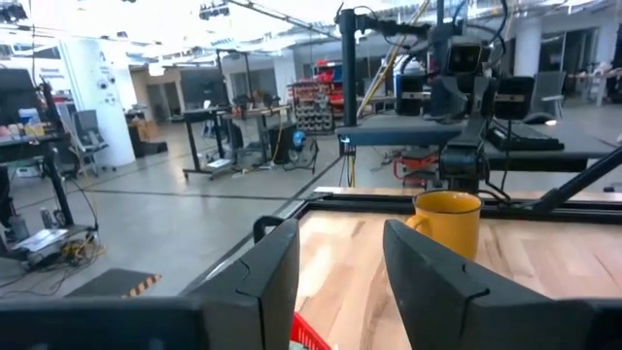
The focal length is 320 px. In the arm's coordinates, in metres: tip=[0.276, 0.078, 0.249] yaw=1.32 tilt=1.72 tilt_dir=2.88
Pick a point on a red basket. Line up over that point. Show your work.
Red basket: at (303, 329)
Where the gripper would land: below the image
Gap right in the image: about -0.035 m
Gap up in the image: about 0.190 m
Image right, in the arm's axes = (cos(yaw), sin(yaw)) = (cos(1.32), sin(1.32)) = (0.248, 0.969)
Image up, in the arm's axes = (-sin(yaw), cos(yaw)) = (-0.969, 0.248)
Move = gap right * image right + gap up * image up = -0.035 * (0.248, 0.969) + 0.190 * (-0.969, 0.248) = (-0.193, 0.013) m
Goal = tip + move = (0.276, 0.078) + (-0.193, 0.013) = (0.083, 0.091) m
Distance to move = sqrt((-0.193)^2 + 0.013^2) = 0.193 m
Already lined up (within 0.02 m)? 0.193 >= 0.02, so no
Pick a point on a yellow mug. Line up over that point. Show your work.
Yellow mug: at (445, 218)
Where the gripper would land: below the image
Gap right in the image: about 0.185 m
Gap up in the image: about 0.364 m
Image right, in the arm's axes = (cos(yaw), sin(yaw)) = (cos(1.32), sin(1.32)) = (0.248, 0.969)
Image up, in the arm's axes = (-sin(yaw), cos(yaw)) = (-0.969, 0.248)
Move = gap right * image right + gap up * image up = 0.185 * (0.248, 0.969) + 0.364 * (-0.969, 0.248) = (-0.307, 0.270) m
Goal = tip + move = (0.276, 0.078) + (-0.307, 0.270) = (-0.031, 0.348) m
Distance to move = sqrt((-0.307)^2 + 0.270^2) = 0.409 m
Already lined up (within 0.02 m)? 0.409 >= 0.02, so no
